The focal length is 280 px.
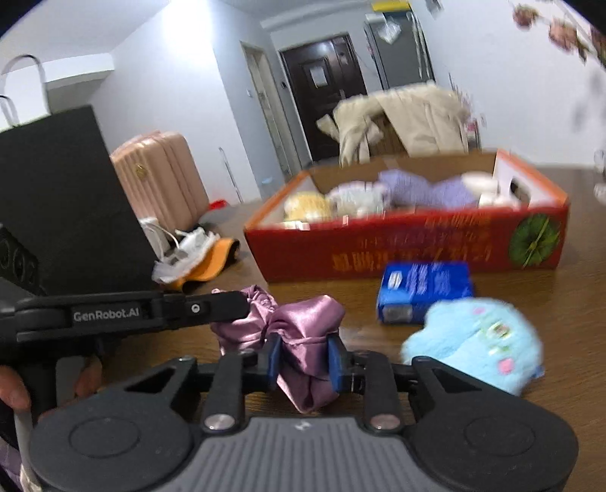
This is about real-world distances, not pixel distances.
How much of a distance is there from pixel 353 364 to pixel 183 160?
610 millimetres

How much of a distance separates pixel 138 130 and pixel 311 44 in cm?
301.1

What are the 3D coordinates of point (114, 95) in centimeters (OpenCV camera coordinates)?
(-234.5, -220.4, 234.9)

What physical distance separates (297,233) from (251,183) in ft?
8.99

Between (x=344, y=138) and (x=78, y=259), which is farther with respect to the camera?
(x=344, y=138)

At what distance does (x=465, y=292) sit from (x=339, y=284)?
0.429 feet

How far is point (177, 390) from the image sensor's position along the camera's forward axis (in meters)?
0.07

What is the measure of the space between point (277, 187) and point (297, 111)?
1.97 m

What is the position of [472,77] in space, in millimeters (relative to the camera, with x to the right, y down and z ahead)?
(1078, -1260, 1238)

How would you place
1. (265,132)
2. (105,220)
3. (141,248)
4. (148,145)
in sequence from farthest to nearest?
1. (265,132)
2. (148,145)
3. (141,248)
4. (105,220)

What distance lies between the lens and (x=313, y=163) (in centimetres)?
460.8

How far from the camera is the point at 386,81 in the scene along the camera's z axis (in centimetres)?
230.1

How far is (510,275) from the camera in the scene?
22.0cm

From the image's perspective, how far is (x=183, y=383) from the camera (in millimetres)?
74

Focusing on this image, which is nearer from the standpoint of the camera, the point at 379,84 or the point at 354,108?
the point at 354,108

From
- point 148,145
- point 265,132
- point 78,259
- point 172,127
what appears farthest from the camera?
point 265,132

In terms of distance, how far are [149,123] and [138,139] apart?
285.0 centimetres

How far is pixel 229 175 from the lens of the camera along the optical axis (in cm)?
277.8

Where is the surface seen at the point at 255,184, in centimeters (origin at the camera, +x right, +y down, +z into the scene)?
(-51.0, -92.7, 279.1)

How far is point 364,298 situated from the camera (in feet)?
0.86

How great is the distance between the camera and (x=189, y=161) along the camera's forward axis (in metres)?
0.57

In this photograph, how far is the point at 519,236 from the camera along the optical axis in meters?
0.20

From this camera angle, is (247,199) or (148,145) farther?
(247,199)
